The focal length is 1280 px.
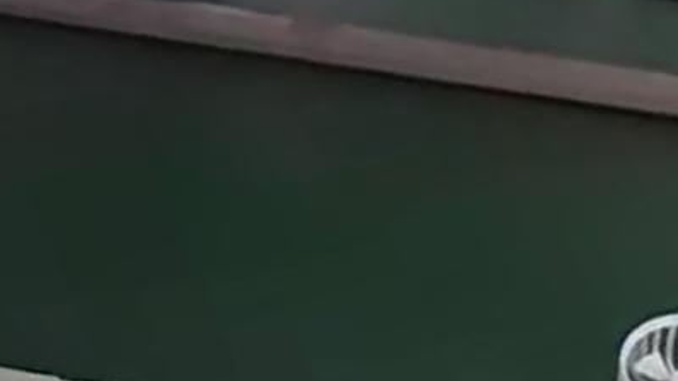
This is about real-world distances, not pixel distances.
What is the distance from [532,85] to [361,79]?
0.410 feet

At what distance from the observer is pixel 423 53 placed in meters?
0.933

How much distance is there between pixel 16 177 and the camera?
3.267 ft

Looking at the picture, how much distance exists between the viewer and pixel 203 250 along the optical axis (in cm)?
94.5

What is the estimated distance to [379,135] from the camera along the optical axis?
0.926m

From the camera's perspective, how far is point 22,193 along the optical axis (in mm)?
993

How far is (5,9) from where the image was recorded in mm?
997

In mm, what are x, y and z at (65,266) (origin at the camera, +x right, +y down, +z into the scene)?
(-207, 57, 983)

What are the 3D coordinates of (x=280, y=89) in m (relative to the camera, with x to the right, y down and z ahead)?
(-0.044, -0.076, 0.954)

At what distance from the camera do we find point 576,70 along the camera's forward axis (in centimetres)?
91.6

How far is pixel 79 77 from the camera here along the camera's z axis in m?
0.995

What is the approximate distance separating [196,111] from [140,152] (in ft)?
0.172

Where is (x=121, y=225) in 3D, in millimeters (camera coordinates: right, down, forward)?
(-161, 26, 961)

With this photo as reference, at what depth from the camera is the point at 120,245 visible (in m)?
0.962

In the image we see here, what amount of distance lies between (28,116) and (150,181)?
0.119 metres
